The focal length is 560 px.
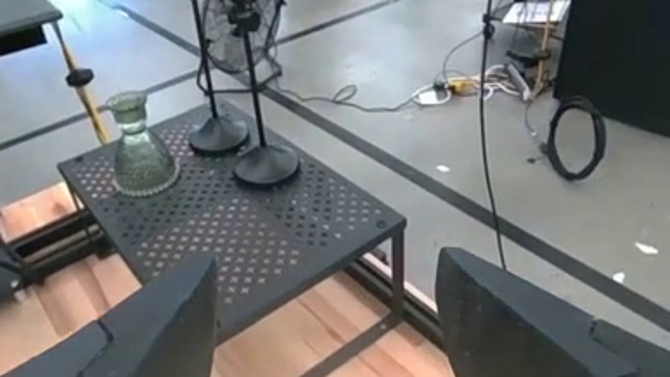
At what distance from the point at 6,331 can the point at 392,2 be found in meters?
3.463

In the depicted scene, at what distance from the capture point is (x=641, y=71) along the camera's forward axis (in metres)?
2.238

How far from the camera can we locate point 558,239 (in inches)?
73.93

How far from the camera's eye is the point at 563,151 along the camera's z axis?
2.240 m

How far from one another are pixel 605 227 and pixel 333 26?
2.077m

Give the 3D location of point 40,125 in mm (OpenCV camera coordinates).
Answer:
(-1448, -310, 2619)

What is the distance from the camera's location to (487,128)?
7.979 feet

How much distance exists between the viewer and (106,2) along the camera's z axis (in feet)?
13.101

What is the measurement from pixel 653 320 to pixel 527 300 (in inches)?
69.94

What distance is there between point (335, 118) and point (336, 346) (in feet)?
6.742

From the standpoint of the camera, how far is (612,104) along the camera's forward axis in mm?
2378

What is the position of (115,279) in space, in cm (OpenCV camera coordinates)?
(-26.1, 10.8, 64.4)

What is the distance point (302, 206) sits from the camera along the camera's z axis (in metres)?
0.526

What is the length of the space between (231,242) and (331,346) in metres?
0.158

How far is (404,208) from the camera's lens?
2.041 m

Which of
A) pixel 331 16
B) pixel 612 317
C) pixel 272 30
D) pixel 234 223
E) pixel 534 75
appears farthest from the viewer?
pixel 331 16

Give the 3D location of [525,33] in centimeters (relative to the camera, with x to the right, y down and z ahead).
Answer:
(97.1, -80.0, 297.8)

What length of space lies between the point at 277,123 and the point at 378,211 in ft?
6.830

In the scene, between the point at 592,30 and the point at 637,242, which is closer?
the point at 637,242

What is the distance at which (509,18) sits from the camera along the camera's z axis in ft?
9.773

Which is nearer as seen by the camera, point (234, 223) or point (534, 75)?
point (234, 223)

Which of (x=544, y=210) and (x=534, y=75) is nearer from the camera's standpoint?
(x=544, y=210)

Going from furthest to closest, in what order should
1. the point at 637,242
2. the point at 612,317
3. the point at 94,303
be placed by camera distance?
the point at 637,242 → the point at 612,317 → the point at 94,303
